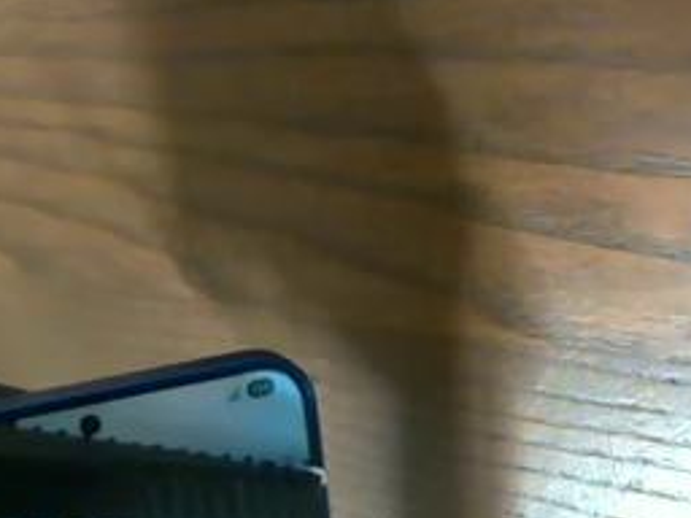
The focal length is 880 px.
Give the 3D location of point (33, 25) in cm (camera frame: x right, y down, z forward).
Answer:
(-9.6, -7.1, 26.7)

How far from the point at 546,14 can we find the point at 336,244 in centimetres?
6.7

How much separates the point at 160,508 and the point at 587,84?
10.6 centimetres

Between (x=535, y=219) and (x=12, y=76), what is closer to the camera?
(x=535, y=219)

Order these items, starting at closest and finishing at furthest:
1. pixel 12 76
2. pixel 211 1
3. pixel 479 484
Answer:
pixel 479 484 < pixel 211 1 < pixel 12 76

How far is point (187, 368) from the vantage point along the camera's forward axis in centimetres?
14.2

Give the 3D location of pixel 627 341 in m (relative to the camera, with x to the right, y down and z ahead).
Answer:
(0.051, 0.015, 0.164)

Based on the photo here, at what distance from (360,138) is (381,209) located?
0.053 feet

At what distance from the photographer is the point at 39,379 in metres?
0.288

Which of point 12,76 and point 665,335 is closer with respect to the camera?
point 665,335

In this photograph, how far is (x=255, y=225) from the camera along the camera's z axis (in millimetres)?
219

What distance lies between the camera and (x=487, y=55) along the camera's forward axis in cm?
17.6

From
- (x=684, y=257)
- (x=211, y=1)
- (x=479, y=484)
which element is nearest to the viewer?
(x=684, y=257)

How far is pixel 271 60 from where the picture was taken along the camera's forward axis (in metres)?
0.210

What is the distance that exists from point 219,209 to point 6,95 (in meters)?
0.103

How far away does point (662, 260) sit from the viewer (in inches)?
6.26

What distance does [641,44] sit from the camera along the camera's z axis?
15.8 cm

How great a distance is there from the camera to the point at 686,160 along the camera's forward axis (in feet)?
0.510

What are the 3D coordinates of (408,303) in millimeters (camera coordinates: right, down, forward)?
(13, 10, 193)

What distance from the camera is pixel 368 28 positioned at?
19.3 centimetres

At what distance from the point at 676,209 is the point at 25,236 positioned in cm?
20.5

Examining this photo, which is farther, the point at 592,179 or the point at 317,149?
the point at 317,149

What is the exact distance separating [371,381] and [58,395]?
0.275 feet
